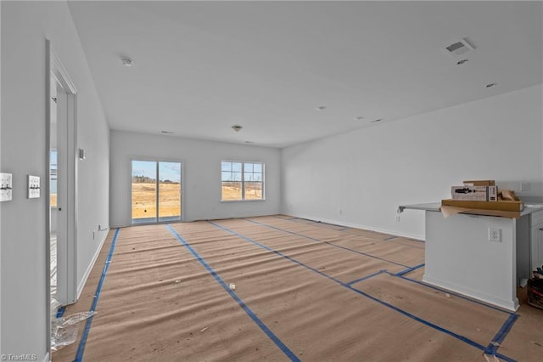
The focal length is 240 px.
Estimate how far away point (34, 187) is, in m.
1.364
